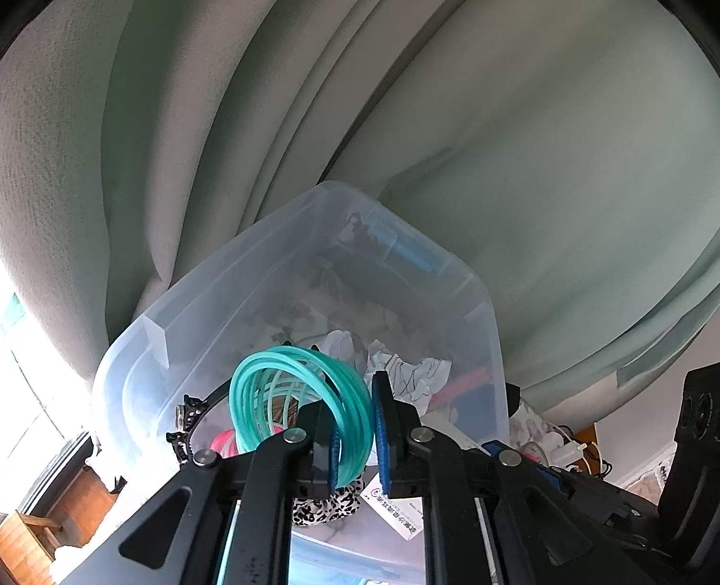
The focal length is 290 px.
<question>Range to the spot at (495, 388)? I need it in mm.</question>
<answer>188 millimetres</answer>
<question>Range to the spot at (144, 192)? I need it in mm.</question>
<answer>127 millimetres</answer>
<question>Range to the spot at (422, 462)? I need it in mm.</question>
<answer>74 millimetres</answer>
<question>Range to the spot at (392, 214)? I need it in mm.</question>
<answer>295 millimetres</answer>
